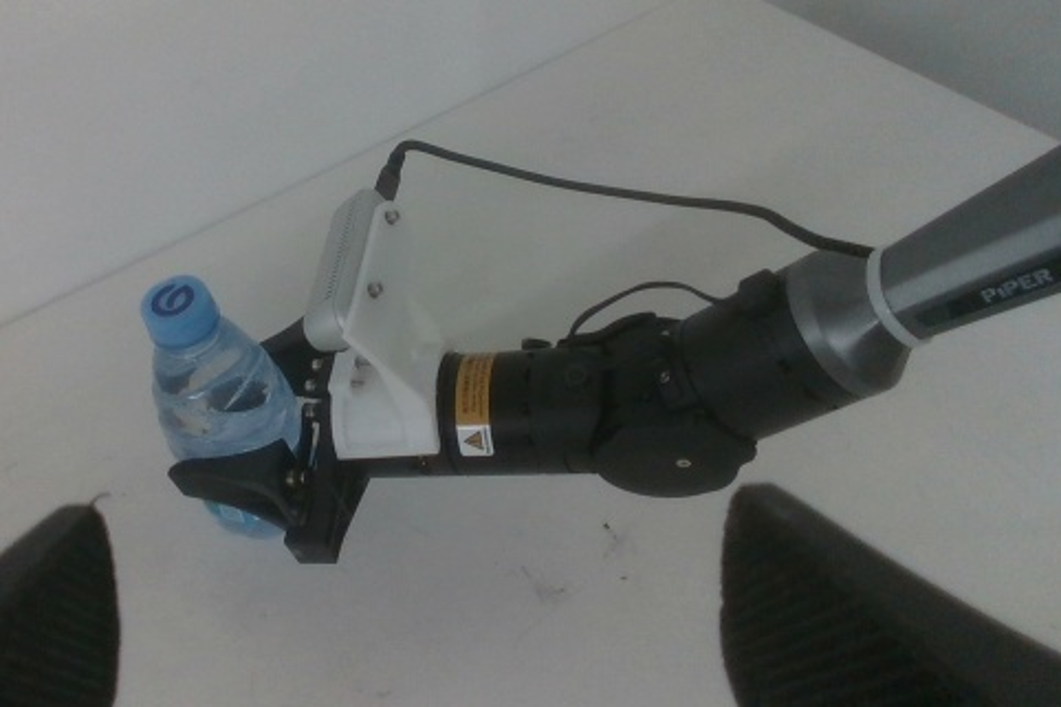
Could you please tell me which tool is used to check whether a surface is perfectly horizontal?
A spirit level
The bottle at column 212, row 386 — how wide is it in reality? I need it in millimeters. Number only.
53
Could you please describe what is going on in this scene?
A black and grey robot arm reaches in from the right over a pale surface, with its gripper around a clear plastic bottle that has a blue cap. A white bracket on the arm holds a silver device with a dark cable running back along the arm. Two dark gripper fingers also show at the bottom corners of the picture.
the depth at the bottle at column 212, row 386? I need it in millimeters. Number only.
446
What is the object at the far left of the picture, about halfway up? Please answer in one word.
Bottle
